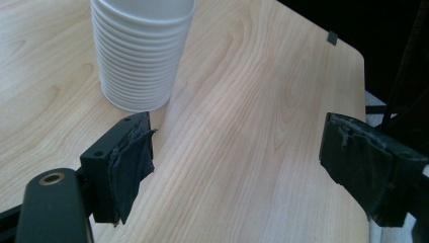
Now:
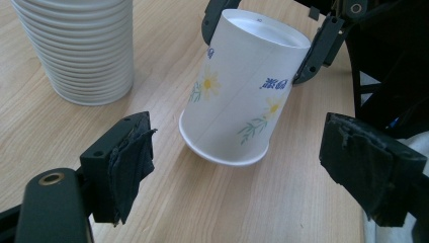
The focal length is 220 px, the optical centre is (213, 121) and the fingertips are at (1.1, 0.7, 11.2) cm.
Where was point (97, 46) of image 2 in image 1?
[149, 54]
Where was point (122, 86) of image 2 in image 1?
[162, 96]
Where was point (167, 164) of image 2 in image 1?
[200, 172]
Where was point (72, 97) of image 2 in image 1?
[118, 103]
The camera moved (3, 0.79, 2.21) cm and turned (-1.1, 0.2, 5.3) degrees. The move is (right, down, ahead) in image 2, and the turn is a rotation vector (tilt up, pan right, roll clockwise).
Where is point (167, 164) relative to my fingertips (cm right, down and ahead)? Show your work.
Match in image 1: (200, 172)
Lens distortion: small
With the camera's turn undone = (200, 172) rotated by (1.1, -0.2, -5.3) degrees = (204, 169)
Shift in x = 204 - 167 = 37 px
Pixels from centre = 204 - 213 = -9 px
Depth = (focal length × move right - pixels from centre × move ahead) / shift = (220 × 3 - (-9) × 2.21) / 37 = (660 - (-19.89)) / 37 = 679.89 / 37 = 18.4 cm
Right of the camera = (x - centre x) × depth / focal length = (167 - 213) × 18.4 / 220 = -3.8 cm
Down from the camera = (y - centre y) × depth / focal length = (164 - 121) × 18.4 / 220 = 3.6 cm
Offset = (right, down, depth) - fingertips = (-3.8, 3.6, 18.4) - (1.1, 0.7, 11.2) = (-4.9, 2.9, 7.2) cm
Between the fingers? no
